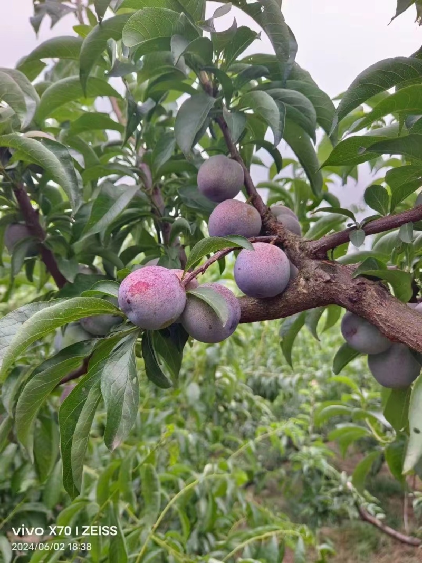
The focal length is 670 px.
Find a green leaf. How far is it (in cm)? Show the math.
Pixel: (81, 417)
Endpoints: (64, 487), (101, 341)
Span in pixels = √((101 − 64)² + (487 − 341)²) = 151 px
Actual span ≈ 10.2 cm
Depth = focal length × actual span ÷ span in pixels = 670 × 10.2 ÷ 151 = 45.3 cm
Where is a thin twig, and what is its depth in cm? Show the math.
Pixel: (221, 255)
Endpoints: (183, 277), (273, 235)
Span in pixels = √((273 − 183)² + (277 − 235)²) = 99 px
Actual span ≈ 7.0 cm
Depth = focal length × actual span ÷ span in pixels = 670 × 7.0 ÷ 99 = 47.4 cm
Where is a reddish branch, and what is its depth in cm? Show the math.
Pixel: (38, 234)
Endpoints: (17, 185), (61, 286)
Span in pixels = √((61 − 17)² + (286 − 185)²) = 110 px
Actual span ≈ 10.3 cm
Depth = focal length × actual span ÷ span in pixels = 670 × 10.3 ÷ 110 = 62.7 cm
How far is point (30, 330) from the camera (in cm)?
41.4
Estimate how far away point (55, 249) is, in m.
0.633
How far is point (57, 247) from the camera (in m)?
0.633
